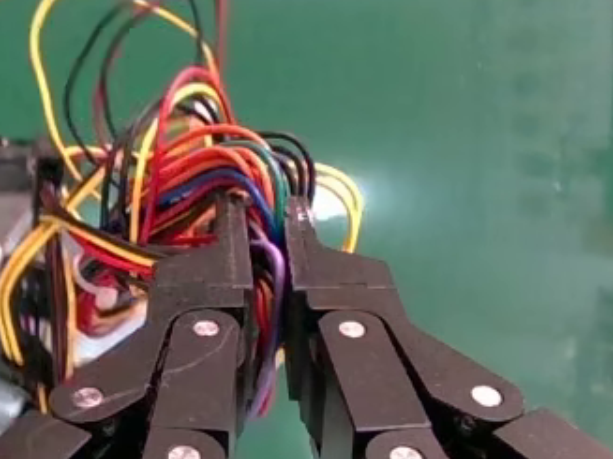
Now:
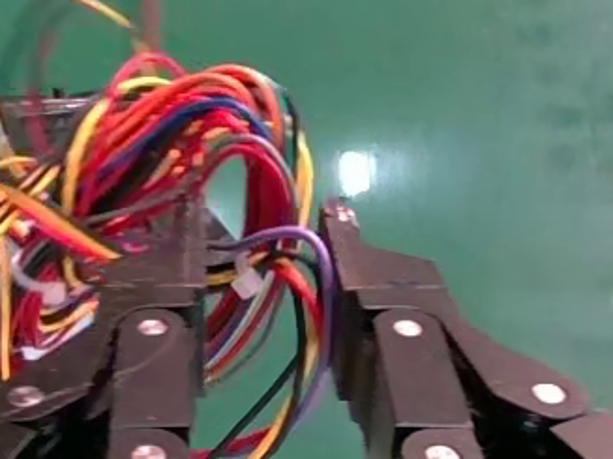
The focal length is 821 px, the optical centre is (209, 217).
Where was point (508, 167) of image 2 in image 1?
[471, 212]
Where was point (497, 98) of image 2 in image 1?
[467, 144]
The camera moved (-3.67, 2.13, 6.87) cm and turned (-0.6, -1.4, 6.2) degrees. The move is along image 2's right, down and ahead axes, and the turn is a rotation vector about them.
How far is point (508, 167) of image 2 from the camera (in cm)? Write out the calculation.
Same point in image 1: (471, 212)
Lens distortion: small
With the camera's turn undone = (471, 212) rotated by (0.6, 1.4, -6.2) degrees = (491, 174)
Shift in x = 491 - 508 = -17 px
Pixels from centre = 491 - 209 = 282 px
Depth = (focal length · move right - pixels from centre · move ahead) / shift = (821 · (-3.67) - 282 · 6.87) / (-17) = (-3013.07 - 1937.34) / (-17) = -4950.41 / (-17) = 291.2 cm
